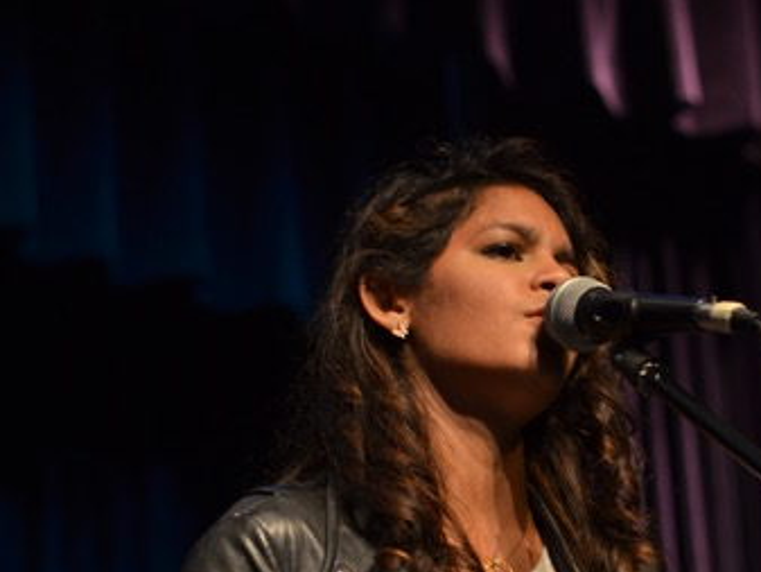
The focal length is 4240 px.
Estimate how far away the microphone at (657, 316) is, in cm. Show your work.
Edges: (552, 292), (753, 323)
Physical span across the view ~ 13.6 cm
Span in pixels = sqrt((753 - 552)**2 + (323 - 292)**2) = 203 px
Distance from the camera = focal length * physical span / span in pixels = 4240 * 13.6 / 203 = 284.1 cm
